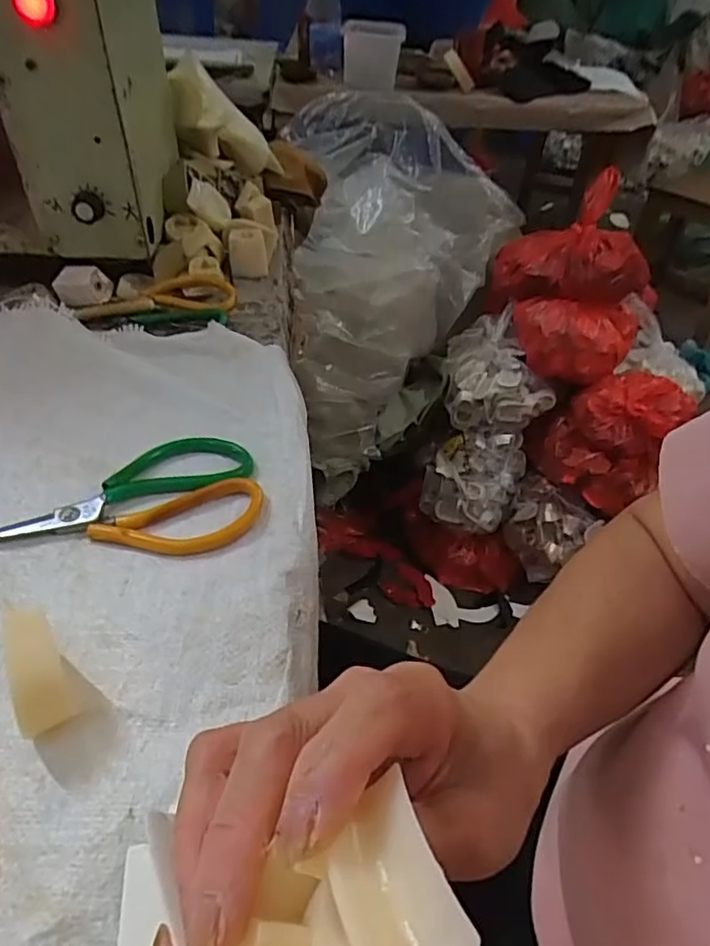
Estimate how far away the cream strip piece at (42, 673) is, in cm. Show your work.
Opposite edges: (16, 607), (49, 732)
Physical size ≈ 6.1 cm
Size in the image = sqrt((49 - 16)^2 + (732 - 607)^2) = 129 px
Focal length ≈ 620 px
Depth = focal length * physical size / size in the image = 620 * 6.1 / 129 = 29.3 cm
